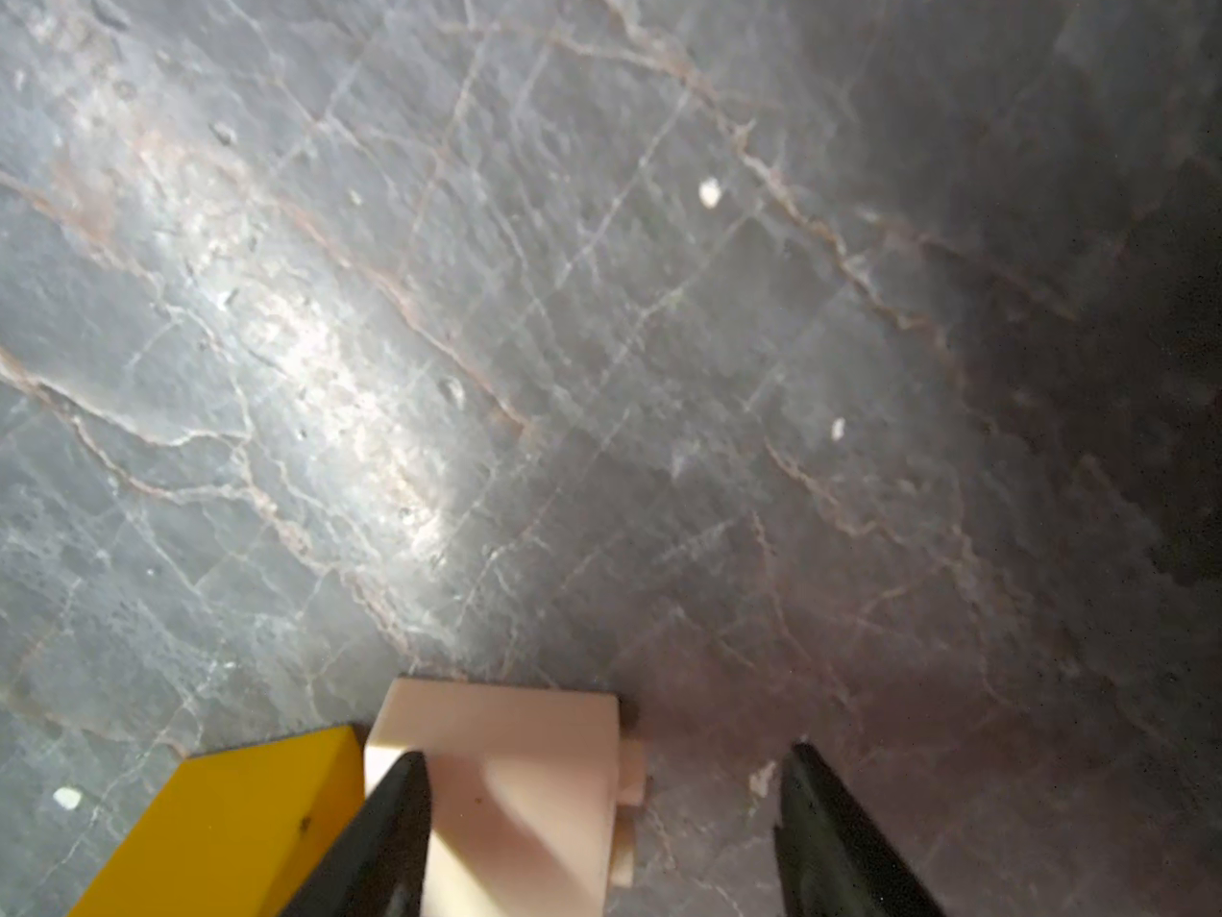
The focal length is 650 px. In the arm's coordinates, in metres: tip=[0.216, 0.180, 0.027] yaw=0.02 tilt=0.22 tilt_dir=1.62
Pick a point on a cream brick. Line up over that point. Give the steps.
Cream brick: at (524, 810)
Where the gripper would land: (589, 764)
Offset right in the image ≈ -0.010 m
Offset up in the image ≈ -0.007 m
Image right, in the arm's axes = (cos(yaw), sin(yaw)) = (cos(0.02), sin(0.02)) = (1.000, 0.020)
Image up, in the arm's axes = (-sin(yaw), cos(yaw)) = (-0.020, 1.000)
Move = offset right × image right + offset up × image up = -0.010 × (1.000, 0.020) + (-0.007) × (-0.020, 1.000) = (-0.010, -0.007) m
Goal = tip + move = (0.216, 0.180) + (-0.010, -0.007) = (0.206, 0.173) m
Distance to move = √((-0.010)² + (-0.007)²) = 0.012 m
Lined up before the move (within 0.02 m)? 0.012 < 0.02, so yes
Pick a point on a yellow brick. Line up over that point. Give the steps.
Yellow brick: at (224, 858)
Where the gripper would land: (589, 764)
Offset right in the image ≈ -0.052 m
Offset up in the image ≈ -0.007 m
Image right, in the arm's axes = (cos(yaw), sin(yaw)) = (cos(0.02), sin(0.02)) = (1.000, 0.020)
Image up, in the arm's axes = (-sin(yaw), cos(yaw)) = (-0.020, 1.000)
Move = offset right × image right + offset up × image up = -0.052 × (1.000, 0.020) + (-0.007) × (-0.020, 1.000) = (-0.052, -0.008) m
Goal = tip + move = (0.216, 0.180) + (-0.052, -0.008) = (0.164, 0.172) m
Distance to move = √((-0.052)² + (-0.008)²) = 0.053 m
Lined up before the move (within 0.02 m)? 0.053 ≥ 0.02, so no
